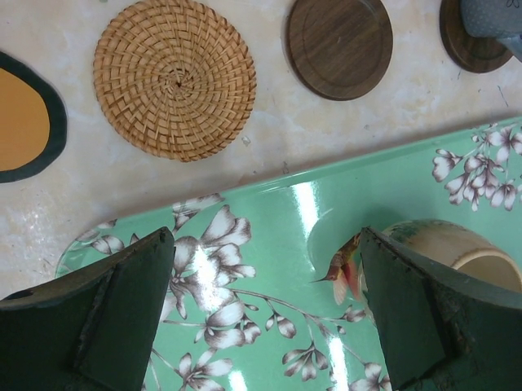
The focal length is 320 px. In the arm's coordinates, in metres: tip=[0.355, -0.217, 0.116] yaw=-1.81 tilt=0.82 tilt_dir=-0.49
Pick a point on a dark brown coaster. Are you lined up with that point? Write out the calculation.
Dark brown coaster: at (339, 40)
Going straight down, the gripper lands at: (236, 210)
Error right in the picture ≈ 0.081 m
Error up in the picture ≈ 0.130 m
Picture right, in the arm's axes = (cos(yaw), sin(yaw)) = (cos(-1.81), sin(-1.81)) = (-0.237, -0.972)
Picture up, in the arm's axes = (-sin(yaw), cos(yaw)) = (0.972, -0.237)
Move = error right · picture right + error up · picture up = 0.081 · (-0.237, -0.972) + 0.130 · (0.972, -0.237) = (0.107, -0.110) m
Target = tip + move = (0.355, -0.217) + (0.107, -0.110) = (0.462, -0.327) m
Distance to move = √(0.107² + (-0.110)²) = 0.153 m
Lined up (within 0.02 m)? 0.153 ≥ 0.02, so no
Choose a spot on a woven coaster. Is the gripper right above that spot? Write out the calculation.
Woven coaster: at (174, 72)
Going straight down, the gripper lands at: (236, 210)
Error right in the picture ≈ -0.042 m
Error up in the picture ≈ 0.097 m
Picture right, in the arm's axes = (cos(yaw), sin(yaw)) = (cos(-1.81), sin(-1.81)) = (-0.237, -0.972)
Picture up, in the arm's axes = (-sin(yaw), cos(yaw)) = (0.972, -0.237)
Move = error right · picture right + error up · picture up = -0.042 · (-0.237, -0.972) + 0.097 · (0.972, -0.237) = (0.104, 0.018) m
Target = tip + move = (0.355, -0.217) + (0.104, 0.018) = (0.459, -0.199) m
Distance to move = √(0.104² + 0.018²) = 0.106 m
Lined up (within 0.02 m)? 0.106 ≥ 0.02, so no
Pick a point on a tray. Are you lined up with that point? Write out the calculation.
Tray: at (247, 323)
Going straight down, the gripper lands at: (236, 210)
Error right in the picture ≈ 0.009 m
Error up in the picture ≈ -0.093 m
Picture right, in the arm's axes = (cos(yaw), sin(yaw)) = (cos(-1.81), sin(-1.81)) = (-0.237, -0.972)
Picture up, in the arm's axes = (-sin(yaw), cos(yaw)) = (0.972, -0.237)
Move = error right · picture right + error up · picture up = 0.009 · (-0.237, -0.972) + (-0.093) · (0.972, -0.237) = (-0.093, 0.013) m
Target = tip + move = (0.355, -0.217) + (-0.093, 0.013) = (0.262, -0.204) m
Distance to move = √((-0.093)² + 0.013²) = 0.094 m
Lined up (within 0.02 m)? 0.094 ≥ 0.02, so no
